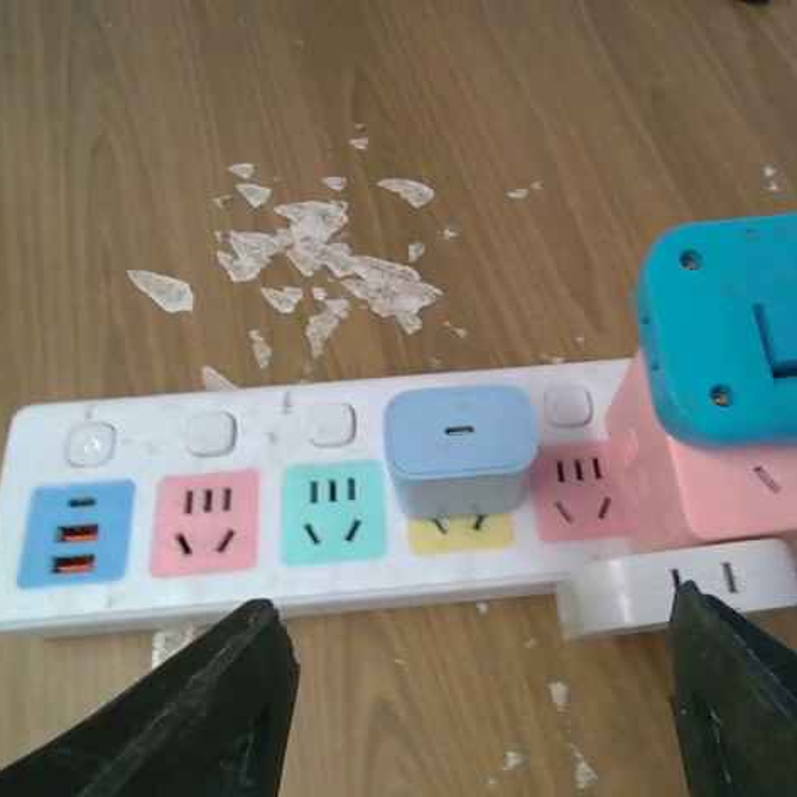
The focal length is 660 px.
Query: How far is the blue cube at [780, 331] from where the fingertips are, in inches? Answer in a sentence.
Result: The blue cube at [780, 331] lies roughly 4.3 inches from the fingertips.
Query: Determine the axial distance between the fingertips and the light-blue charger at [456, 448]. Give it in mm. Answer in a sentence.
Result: Counting only the direction the gripper points, the light-blue charger at [456, 448] is ahead of the jaw tips by 89 millimetres.
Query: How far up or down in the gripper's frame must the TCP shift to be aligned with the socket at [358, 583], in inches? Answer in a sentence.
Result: The gripper's vertical error to the socket at [358, 583], expressed in its own frame, is 2.8 inches down.
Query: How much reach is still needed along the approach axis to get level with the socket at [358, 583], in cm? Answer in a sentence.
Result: Only counting the approach direction, the socket at [358, 583] is forward of the fingertip plane by 9.3 centimetres.
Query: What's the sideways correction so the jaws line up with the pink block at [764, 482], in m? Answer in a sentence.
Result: The horizontal offset in the image from the tool tip to the pink block at [764, 482] is 0.071 metres to the right.
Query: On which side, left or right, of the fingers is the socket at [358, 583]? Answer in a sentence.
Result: To reach the socket at [358, 583], the hand has to go left.
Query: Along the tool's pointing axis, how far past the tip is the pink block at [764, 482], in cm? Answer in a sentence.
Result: The remaining forward travel before the fingers are even with the pink block at [764, 482] is 6.8 centimetres.
